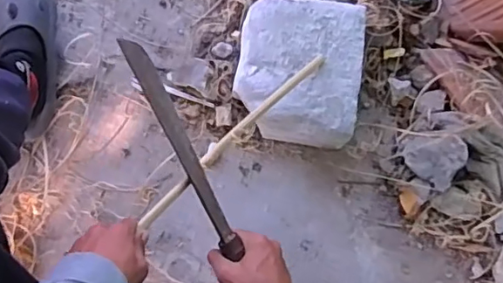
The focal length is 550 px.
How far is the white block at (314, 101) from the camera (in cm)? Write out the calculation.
Endpoints: (298, 0), (298, 145)
Actual size ≈ 24.7 cm
Size in pixels = 145 − 0 = 145 px
Distance from the camera = focal length × actual size ÷ size in pixels = 550 × 24.7 ÷ 145 = 93.7 cm
